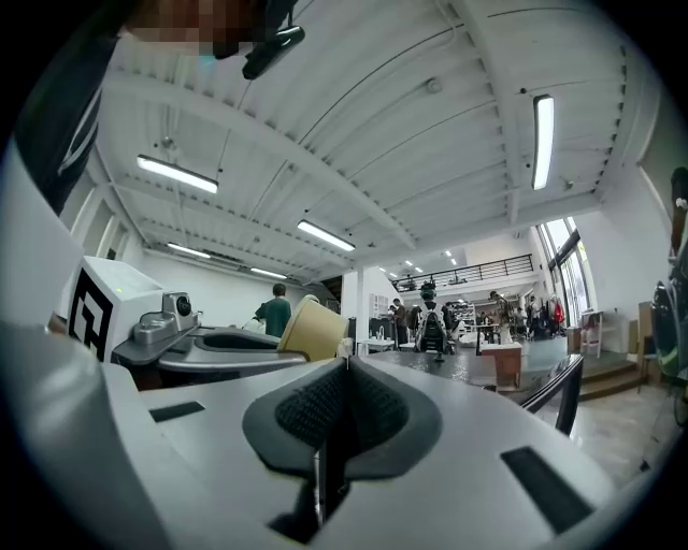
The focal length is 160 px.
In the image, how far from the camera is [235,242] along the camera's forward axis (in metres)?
3.912

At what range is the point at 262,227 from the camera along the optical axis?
320.2 cm

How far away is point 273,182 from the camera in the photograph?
2074mm

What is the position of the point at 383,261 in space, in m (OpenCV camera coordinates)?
(0.943, -0.406, 4.104)

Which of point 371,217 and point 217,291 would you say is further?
point 217,291

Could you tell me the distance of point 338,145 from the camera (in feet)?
5.129

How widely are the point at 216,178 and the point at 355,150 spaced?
82.91 inches

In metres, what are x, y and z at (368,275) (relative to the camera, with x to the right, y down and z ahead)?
(0.637, -0.055, 4.728)

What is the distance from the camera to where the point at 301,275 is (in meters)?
5.359

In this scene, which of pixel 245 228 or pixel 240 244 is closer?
pixel 245 228

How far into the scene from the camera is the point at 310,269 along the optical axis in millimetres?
5365

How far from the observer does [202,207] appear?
2384mm

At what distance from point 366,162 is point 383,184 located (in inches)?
17.17

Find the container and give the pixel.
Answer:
(313,328)

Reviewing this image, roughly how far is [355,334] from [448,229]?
357.9cm

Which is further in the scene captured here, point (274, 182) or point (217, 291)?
point (217, 291)

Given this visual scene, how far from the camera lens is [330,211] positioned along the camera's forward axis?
2730mm

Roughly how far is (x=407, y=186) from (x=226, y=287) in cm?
581.8
